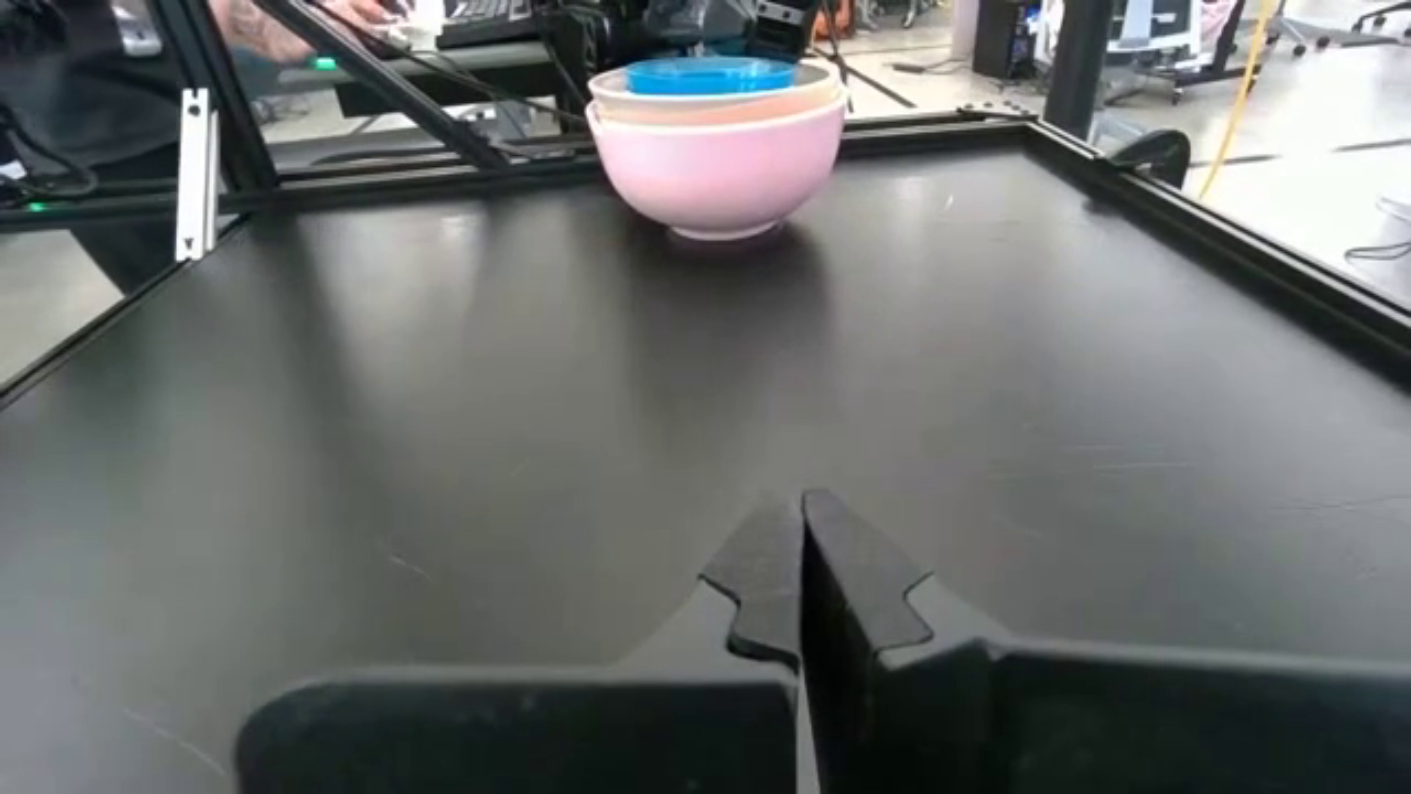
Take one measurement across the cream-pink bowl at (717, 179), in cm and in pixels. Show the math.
Real size ≈ 15.1 cm
Edge pixels: (609, 174), (832, 164)
Size in pixels = √((832 - 609)² + (174 - 164)²) = 223 px
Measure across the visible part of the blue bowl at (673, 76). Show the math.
Real size ≈ 11.7 cm
Edge pixels: (627, 76), (792, 76)
Size in pixels = 792 - 627 = 165 px
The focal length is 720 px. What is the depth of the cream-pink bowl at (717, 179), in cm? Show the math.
Depth = focal length · real size / size in pixels = 720 · 15.1 / 223 = 48.8 cm
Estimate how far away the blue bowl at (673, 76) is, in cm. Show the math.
Depth = focal length · real size / size in pixels = 720 · 11.7 / 165 = 51.1 cm
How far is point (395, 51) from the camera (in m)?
0.666
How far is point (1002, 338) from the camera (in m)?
0.375
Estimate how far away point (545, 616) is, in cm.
23.8
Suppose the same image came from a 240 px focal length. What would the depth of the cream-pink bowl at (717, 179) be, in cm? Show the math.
Depth = focal length · real size / size in pixels = 240 · 15.1 / 223 = 16.3 cm
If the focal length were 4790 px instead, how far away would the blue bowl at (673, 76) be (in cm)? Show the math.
Depth = focal length · real size / size in pixels = 4790 · 11.7 / 165 = 339.7 cm
